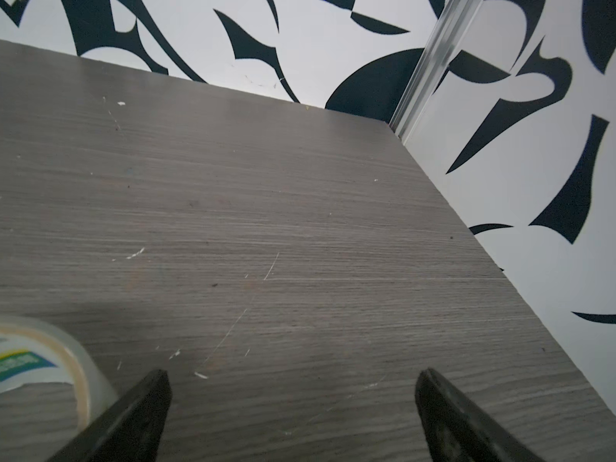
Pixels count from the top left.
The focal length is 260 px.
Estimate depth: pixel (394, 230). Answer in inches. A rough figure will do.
Around 11 in
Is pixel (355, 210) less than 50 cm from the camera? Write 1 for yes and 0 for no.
1
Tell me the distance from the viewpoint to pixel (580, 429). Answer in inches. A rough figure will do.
Around 7 in
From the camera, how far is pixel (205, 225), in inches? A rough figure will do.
Around 8 in
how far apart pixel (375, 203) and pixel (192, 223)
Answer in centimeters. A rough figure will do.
Around 19 cm
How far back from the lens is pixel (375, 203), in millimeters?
Around 298 mm
